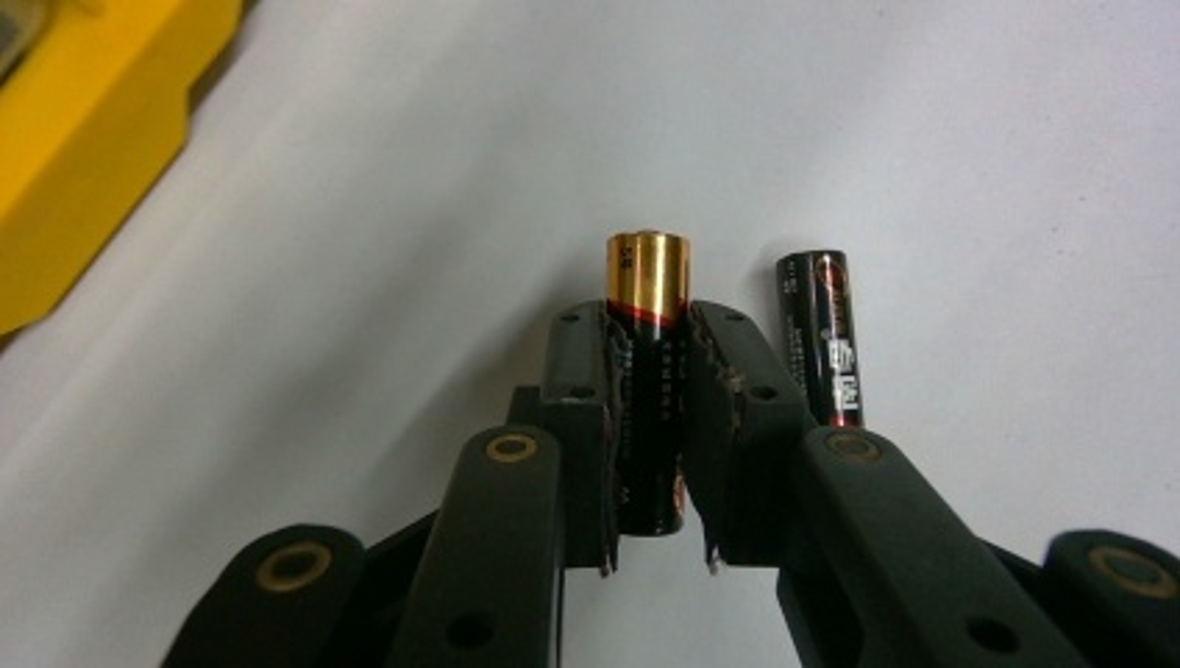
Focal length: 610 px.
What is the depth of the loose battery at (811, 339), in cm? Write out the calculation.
Actual size ≈ 1.2 cm
Endpoints: (786, 343), (852, 335)
Size in the image = √((852 - 786)² + (343 - 335)²) = 66 px
Distance = focal length × actual size / size in the image = 610 × 1.2 / 66 = 11.1 cm
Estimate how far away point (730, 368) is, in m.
0.077
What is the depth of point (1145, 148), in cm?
13.5
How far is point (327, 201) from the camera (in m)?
0.134
